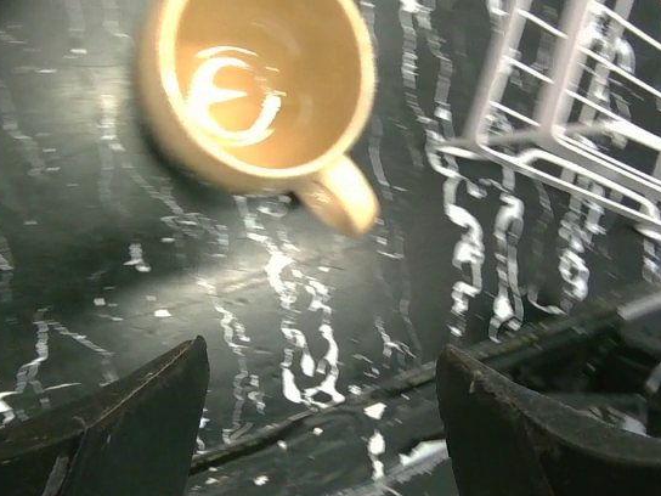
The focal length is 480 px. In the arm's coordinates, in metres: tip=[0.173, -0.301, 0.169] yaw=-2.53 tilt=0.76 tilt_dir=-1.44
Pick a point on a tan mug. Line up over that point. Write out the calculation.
Tan mug: at (255, 85)
Going straight down, the gripper lands at: (221, 276)
Error right in the image ~ 0.017 m
Error up in the image ~ 0.104 m
Image right, in the arm's axes = (cos(yaw), sin(yaw)) = (cos(-2.53), sin(-2.53)) = (-0.819, -0.574)
Image up, in the arm's axes = (-sin(yaw), cos(yaw)) = (0.574, -0.819)
Move = error right * image right + error up * image up = 0.017 * (-0.819, -0.574) + 0.104 * (0.574, -0.819) = (0.046, -0.095) m
Target = tip + move = (0.173, -0.301) + (0.046, -0.095) = (0.219, -0.396) m
Length of the move = sqrt(0.046**2 + (-0.095)**2) = 0.106 m
Lined up before the move (within 0.02 m)? 0.106 >= 0.02, so no
